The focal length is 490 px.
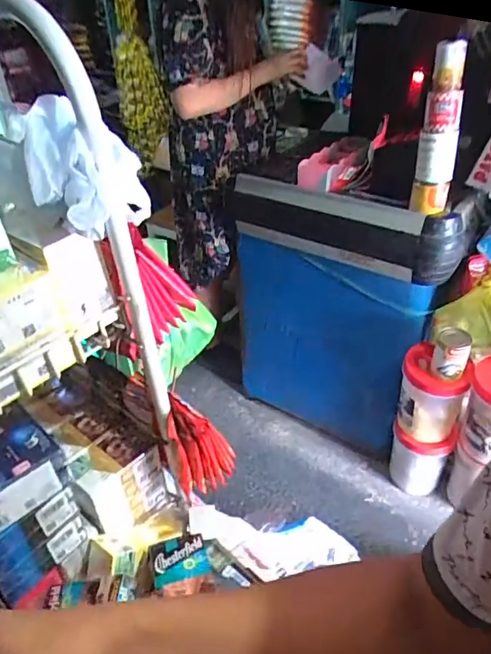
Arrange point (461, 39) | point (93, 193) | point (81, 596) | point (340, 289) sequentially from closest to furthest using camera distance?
point (93, 193)
point (81, 596)
point (461, 39)
point (340, 289)

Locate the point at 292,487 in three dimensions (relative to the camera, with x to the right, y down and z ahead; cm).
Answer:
(14.3, 49.2, 148.6)

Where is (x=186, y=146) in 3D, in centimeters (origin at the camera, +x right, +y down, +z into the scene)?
(-17.0, -52.5, 141.0)

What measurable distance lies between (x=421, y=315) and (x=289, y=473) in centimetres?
64.7

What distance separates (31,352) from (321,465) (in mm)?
1327

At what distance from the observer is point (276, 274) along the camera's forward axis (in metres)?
1.471

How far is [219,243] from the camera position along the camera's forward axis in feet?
4.818

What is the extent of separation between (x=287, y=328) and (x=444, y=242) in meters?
0.660

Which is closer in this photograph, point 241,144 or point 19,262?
point 19,262

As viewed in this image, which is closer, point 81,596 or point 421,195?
point 81,596

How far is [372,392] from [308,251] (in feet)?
1.922

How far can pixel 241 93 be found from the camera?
4.308ft

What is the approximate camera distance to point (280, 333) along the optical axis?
1637 millimetres

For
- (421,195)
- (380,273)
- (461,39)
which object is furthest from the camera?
(380,273)

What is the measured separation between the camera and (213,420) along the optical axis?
169.2 cm

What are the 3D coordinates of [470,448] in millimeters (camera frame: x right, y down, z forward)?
(579, 315, 1251)

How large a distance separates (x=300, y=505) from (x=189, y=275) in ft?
2.607

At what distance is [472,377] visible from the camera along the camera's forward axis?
119.4cm

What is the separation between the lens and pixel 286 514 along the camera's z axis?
1.402 m

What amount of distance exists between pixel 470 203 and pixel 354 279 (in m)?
0.327

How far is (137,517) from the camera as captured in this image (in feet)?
1.872

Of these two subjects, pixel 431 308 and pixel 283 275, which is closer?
pixel 431 308

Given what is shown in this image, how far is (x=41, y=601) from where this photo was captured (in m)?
0.489
